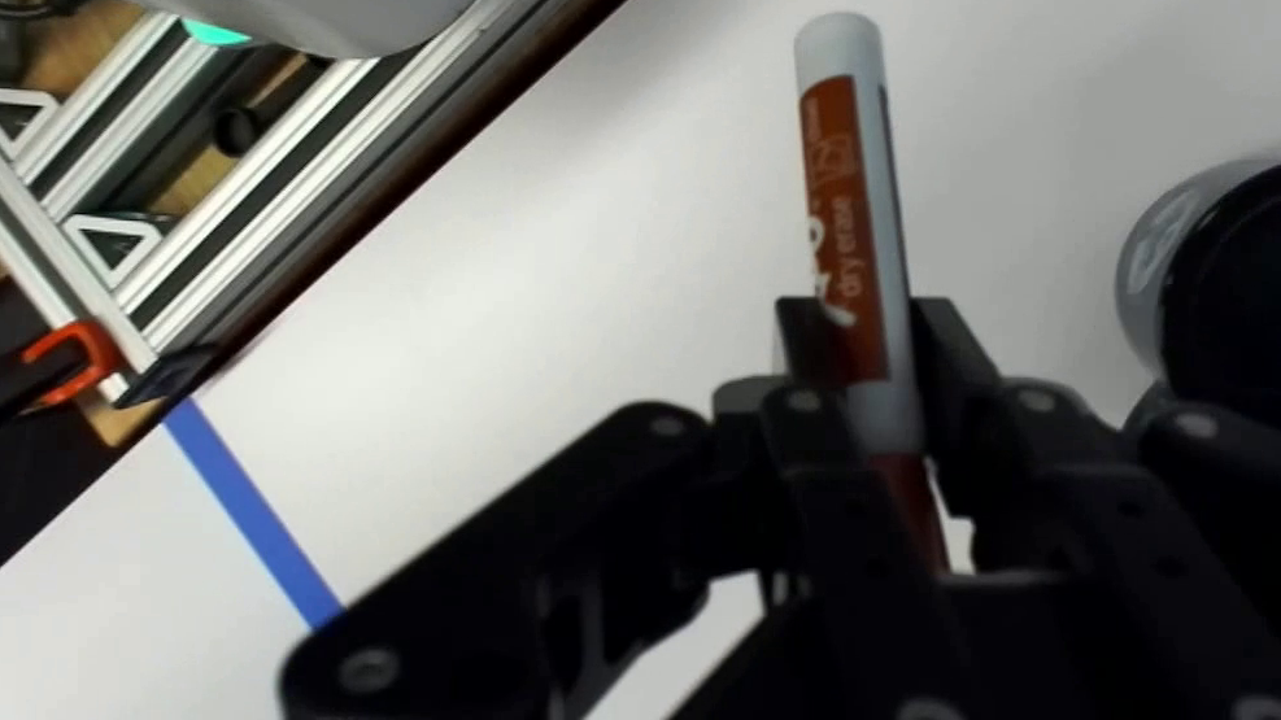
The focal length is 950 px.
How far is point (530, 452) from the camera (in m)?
0.441
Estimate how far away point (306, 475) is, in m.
0.470
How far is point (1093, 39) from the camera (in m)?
0.366
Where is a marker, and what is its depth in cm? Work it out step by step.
Position in the image: (855, 238)
Edge pixels: (817, 298), (907, 286)
Apparent size = √((907 − 817)² + (298 − 286)²) = 91 px
Real size ≈ 1.5 cm
Depth = focal length × real size ÷ apparent size = 950 × 1.5 ÷ 91 = 15.7 cm
